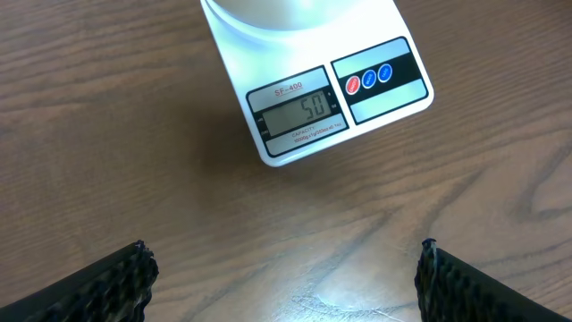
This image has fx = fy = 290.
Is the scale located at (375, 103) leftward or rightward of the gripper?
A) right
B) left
A
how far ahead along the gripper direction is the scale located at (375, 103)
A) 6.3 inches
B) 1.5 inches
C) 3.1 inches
A
